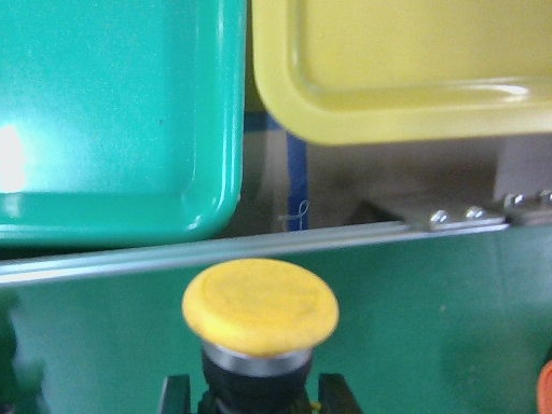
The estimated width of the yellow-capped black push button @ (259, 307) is 3.7 cm.
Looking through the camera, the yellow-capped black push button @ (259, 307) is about 11.7 cm away.
